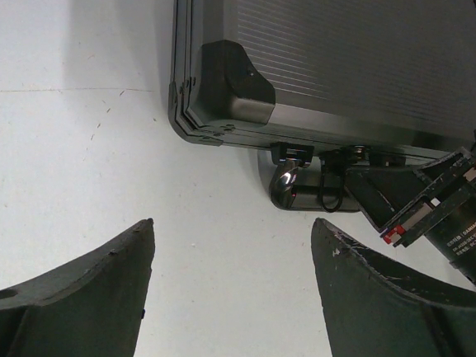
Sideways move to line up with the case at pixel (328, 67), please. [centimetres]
Should be 7.4 centimetres right.
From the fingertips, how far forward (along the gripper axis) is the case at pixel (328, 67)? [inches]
6.4 inches from the fingertips.
